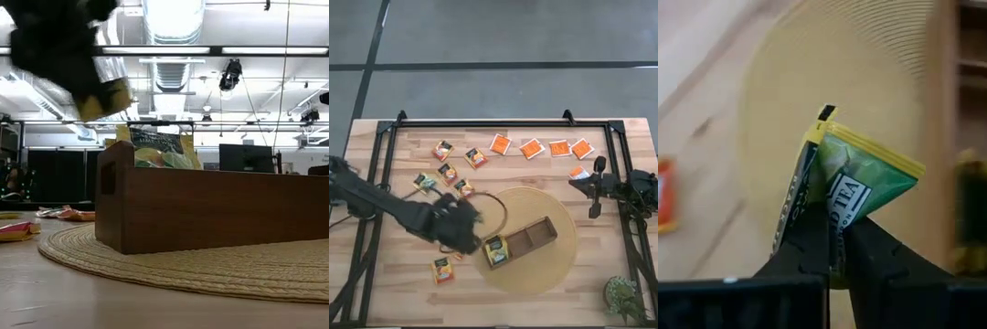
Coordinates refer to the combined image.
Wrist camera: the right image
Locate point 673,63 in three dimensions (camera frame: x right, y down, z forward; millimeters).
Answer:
(-143, -96, 276)

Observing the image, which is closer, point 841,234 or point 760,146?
point 841,234

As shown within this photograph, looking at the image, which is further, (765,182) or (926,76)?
(926,76)

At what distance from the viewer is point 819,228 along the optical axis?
83 millimetres

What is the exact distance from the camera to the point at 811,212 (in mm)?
98

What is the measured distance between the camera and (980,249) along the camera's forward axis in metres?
0.18

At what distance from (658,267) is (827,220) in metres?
0.18

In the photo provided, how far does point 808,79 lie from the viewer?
0.27 m

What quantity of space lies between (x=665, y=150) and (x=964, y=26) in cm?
29.4

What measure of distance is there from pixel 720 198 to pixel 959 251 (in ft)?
0.57

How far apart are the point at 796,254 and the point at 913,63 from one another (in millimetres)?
258

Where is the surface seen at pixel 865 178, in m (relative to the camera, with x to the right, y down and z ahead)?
(0.013, 0.004, 0.094)

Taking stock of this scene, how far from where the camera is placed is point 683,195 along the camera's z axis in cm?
23.3

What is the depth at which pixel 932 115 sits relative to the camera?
0.25 metres

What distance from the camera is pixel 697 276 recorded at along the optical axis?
213mm

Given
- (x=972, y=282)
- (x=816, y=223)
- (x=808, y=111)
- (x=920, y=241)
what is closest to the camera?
(x=972, y=282)

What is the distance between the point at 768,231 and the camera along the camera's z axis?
225 mm

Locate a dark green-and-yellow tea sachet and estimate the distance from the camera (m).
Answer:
(850, 173), 0.095 m
